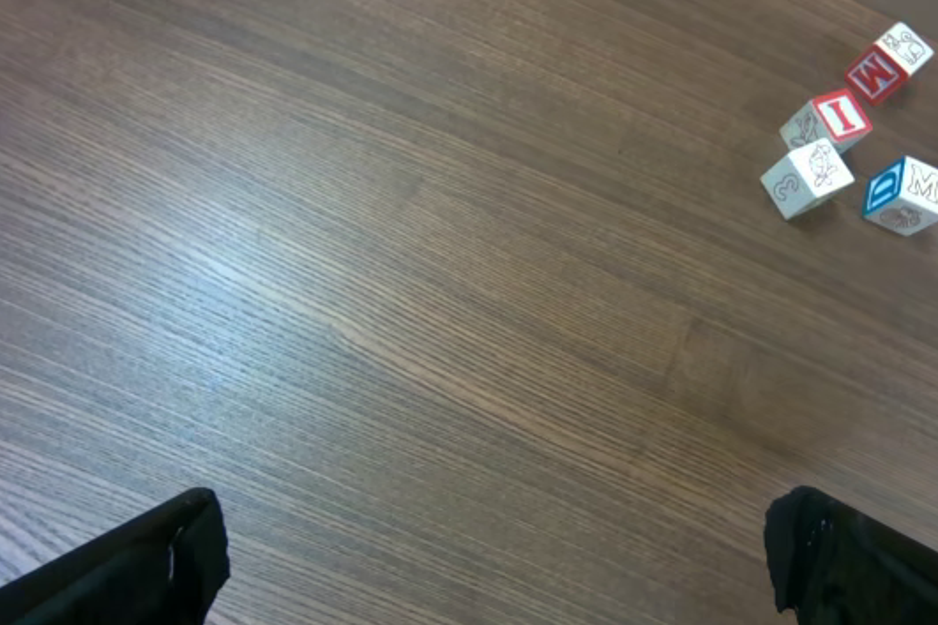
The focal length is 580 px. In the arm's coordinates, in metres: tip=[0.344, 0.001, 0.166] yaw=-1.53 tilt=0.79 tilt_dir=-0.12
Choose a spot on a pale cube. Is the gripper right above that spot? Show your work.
Pale cube: at (809, 175)
Where the gripper would land: (444, 509)
Offset right in the picture: about 0.191 m
Offset up in the picture: about 0.174 m
Picture right, in the arm's axes = (cos(yaw), sin(yaw)) = (cos(-1.53), sin(-1.53)) = (0.041, -0.999)
Picture up, in the arm's axes = (-sin(yaw), cos(yaw)) = (0.999, 0.041)
Move = offset right * picture right + offset up * picture up = 0.191 * (0.041, -0.999) + 0.174 * (0.999, 0.041) = (0.182, -0.184) m
Goal = tip + move = (0.344, 0.001) + (0.182, -0.184) = (0.526, -0.183) m
Length of the move = sqrt(0.182^2 + (-0.184)^2) = 0.259 m
Lined up (within 0.02 m)? 0.259 >= 0.02, so no
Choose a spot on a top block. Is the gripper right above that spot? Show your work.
Top block: at (900, 52)
Where the gripper would land: (444, 509)
Offset right in the picture: about 0.267 m
Offset up in the picture: about 0.268 m
Picture right, in the arm's axes = (cos(yaw), sin(yaw)) = (cos(-1.53), sin(-1.53)) = (0.041, -0.999)
Picture up, in the arm's axes = (-sin(yaw), cos(yaw)) = (0.999, 0.041)
Move = offset right * picture right + offset up * picture up = 0.267 * (0.041, -0.999) + 0.268 * (0.999, 0.041) = (0.279, -0.256) m
Goal = tip + move = (0.344, 0.001) + (0.279, -0.256) = (0.623, -0.255) m
Length of the move = sqrt(0.279^2 + (-0.256)^2) = 0.379 m
Lined up (within 0.02 m)? 0.379 >= 0.02, so no
